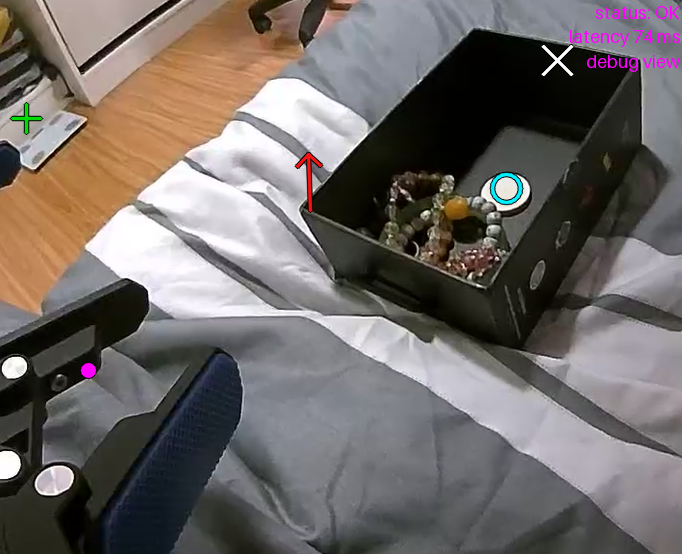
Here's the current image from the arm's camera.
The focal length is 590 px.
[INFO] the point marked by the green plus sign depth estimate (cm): 191.7
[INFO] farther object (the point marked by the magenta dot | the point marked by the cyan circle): point marked by the cyan circle
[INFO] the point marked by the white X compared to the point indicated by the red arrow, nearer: point marked by the white X
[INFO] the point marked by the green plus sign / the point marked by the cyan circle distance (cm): 208.2
